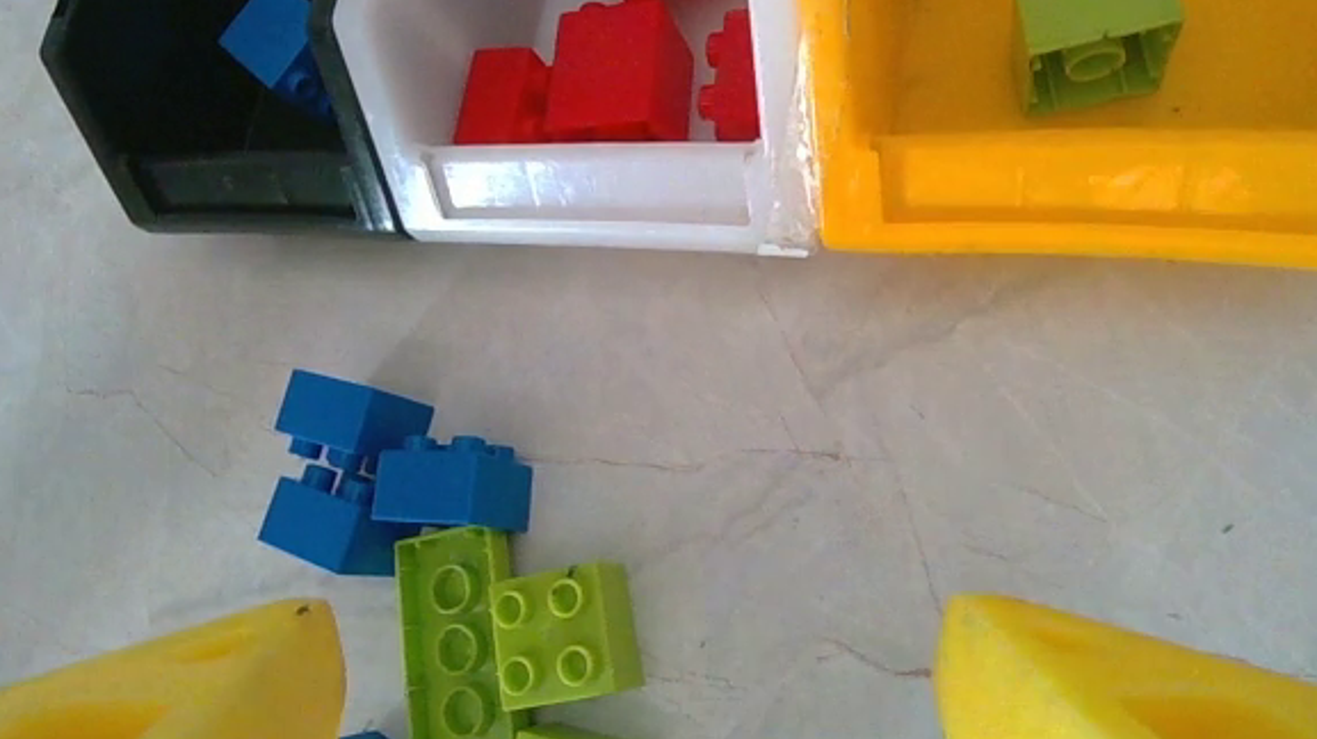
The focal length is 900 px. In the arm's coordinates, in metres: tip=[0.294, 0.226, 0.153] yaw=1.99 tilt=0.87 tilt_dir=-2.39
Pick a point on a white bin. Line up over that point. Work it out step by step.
White bin: at (587, 190)
Going straight down, the gripper lands at: (846, 637)
Error right in the picture: about -0.049 m
Error up in the picture: about 0.109 m
Picture right, in the arm's axes = (cos(yaw), sin(yaw)) = (cos(1.99), sin(1.99)) = (-0.407, 0.913)
Picture up, in the arm's axes = (-sin(yaw), cos(yaw)) = (-0.913, -0.407)
Move = error right * picture right + error up * picture up = -0.049 * (-0.407, 0.913) + 0.109 * (-0.913, -0.407) = (-0.080, -0.089) m
New position = tip + move = (0.294, 0.226) + (-0.080, -0.089) = (0.214, 0.137) m
Length of the move = sqrt((-0.080)^2 + (-0.089)^2) = 0.120 m
Lined up already (within 0.02 m)? 0.120 >= 0.02, so no
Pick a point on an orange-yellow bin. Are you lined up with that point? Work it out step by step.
Orange-yellow bin: at (1089, 179)
Going straight down, the gripper lands at: (846, 637)
Error right in the picture: about 0.065 m
Error up in the picture: about 0.088 m
Picture right, in the arm's axes = (cos(yaw), sin(yaw)) = (cos(1.99), sin(1.99)) = (-0.407, 0.913)
Picture up, in the arm's axes = (-sin(yaw), cos(yaw)) = (-0.913, -0.407)
Move = error right * picture right + error up * picture up = 0.065 * (-0.407, 0.913) + 0.088 * (-0.913, -0.407) = (-0.107, 0.024) m
New position = tip + move = (0.294, 0.226) + (-0.107, 0.024) = (0.187, 0.250) m
Length of the move = sqrt((-0.107)^2 + 0.024^2) = 0.110 m
Lined up (within 0.02 m)? 0.110 >= 0.02, so no
